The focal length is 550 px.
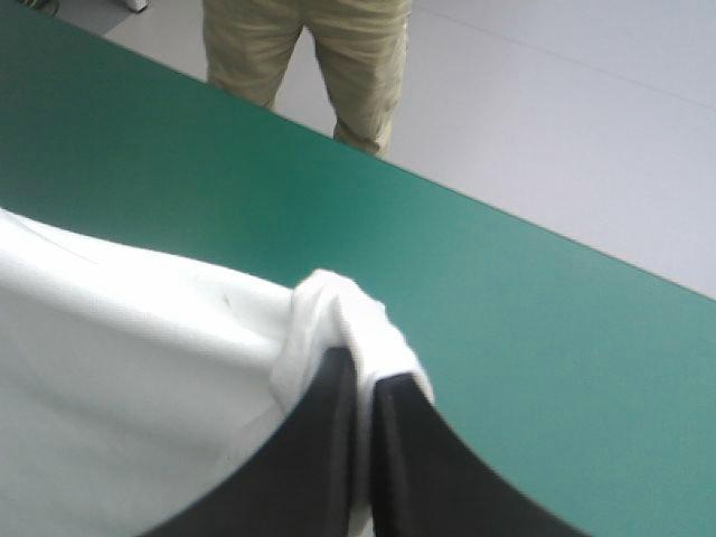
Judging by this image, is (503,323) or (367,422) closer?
(367,422)

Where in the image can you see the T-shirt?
(347, 319)

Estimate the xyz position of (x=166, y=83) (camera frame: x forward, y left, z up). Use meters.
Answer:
(0.742, 0.254, 0.212)

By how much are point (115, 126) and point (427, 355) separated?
1.535 feet

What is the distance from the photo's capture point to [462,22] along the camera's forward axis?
238.0 centimetres

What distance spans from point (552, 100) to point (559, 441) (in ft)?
6.066

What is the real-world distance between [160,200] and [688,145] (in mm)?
1985

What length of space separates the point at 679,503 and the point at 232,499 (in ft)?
1.709

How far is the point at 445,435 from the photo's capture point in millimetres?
84

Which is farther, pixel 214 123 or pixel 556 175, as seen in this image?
pixel 556 175

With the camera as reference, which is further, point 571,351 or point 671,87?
point 671,87

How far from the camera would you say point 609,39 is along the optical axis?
236.2 cm

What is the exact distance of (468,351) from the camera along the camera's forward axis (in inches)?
20.96

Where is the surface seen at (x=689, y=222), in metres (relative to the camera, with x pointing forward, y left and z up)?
(1.774, -1.057, 0.065)

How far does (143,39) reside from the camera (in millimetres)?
2237

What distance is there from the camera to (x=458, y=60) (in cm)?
221.3

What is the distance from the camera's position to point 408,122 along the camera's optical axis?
1.975 m

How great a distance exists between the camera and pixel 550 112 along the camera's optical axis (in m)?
2.059
